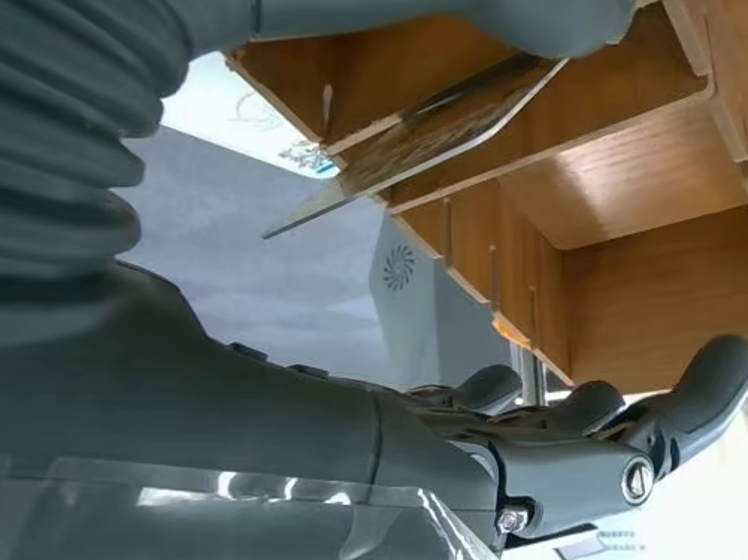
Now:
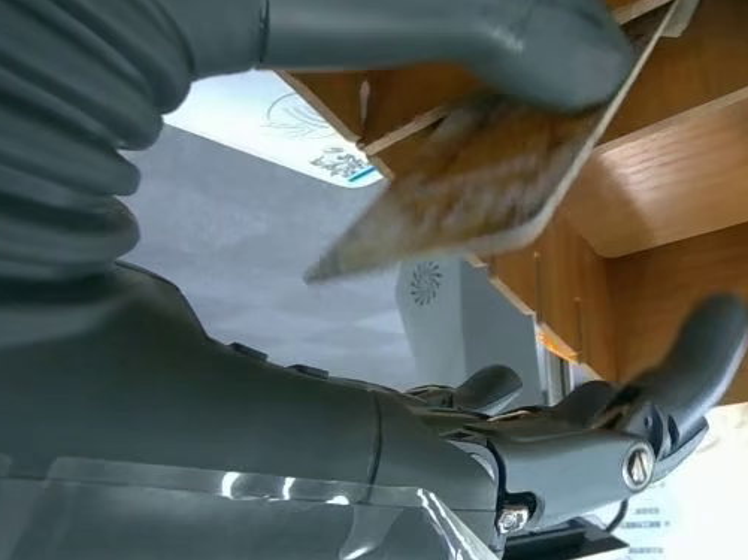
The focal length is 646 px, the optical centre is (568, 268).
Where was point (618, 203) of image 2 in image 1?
[572, 200]
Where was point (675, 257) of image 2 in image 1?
[625, 251]
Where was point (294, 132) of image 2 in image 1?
[263, 125]
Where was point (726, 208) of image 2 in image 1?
[671, 205]
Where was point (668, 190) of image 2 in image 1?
[618, 188]
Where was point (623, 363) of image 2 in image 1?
[575, 351]
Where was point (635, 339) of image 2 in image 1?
[586, 327]
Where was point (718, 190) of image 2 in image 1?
[664, 189]
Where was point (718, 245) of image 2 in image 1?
[665, 240]
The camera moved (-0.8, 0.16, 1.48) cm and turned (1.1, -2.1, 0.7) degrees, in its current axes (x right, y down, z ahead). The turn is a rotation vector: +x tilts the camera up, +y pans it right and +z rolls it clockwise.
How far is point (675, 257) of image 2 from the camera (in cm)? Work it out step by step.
Match in image 1: (625, 251)
Lens distortion: small
Without the rotation = (625, 251) rotated by (-1.1, 2.1, -0.7) degrees = (649, 263)
Shift in x = 649 - 675 = -26 px
Pixels from centre = 649 - 568 = 81 px
Depth = (focal length * move right - pixels from centre * move ahead) / shift = (646 * (-0.8) - 81 * 1.48) / (-26) = (-516.8 - 119.88) / (-26) = -636.68 / (-26) = 24.5 cm
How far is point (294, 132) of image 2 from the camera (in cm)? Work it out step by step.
Match in image 1: (263, 125)
Lens distortion: small
Without the rotation = (263, 125) rotated by (-1.1, 2.1, -0.7) degrees = (291, 144)
Shift in y = 144 - 132 = 12 px
Pixels from centre = 144 - 268 = -124 px
Depth = (focal length * move down - pixels from centre * move ahead) / shift = (646 * 0.16 - (-124) * 1.48) / 12 = (103.36 - (-183.52)) / 12 = 286.88 / 12 = 23.9 cm
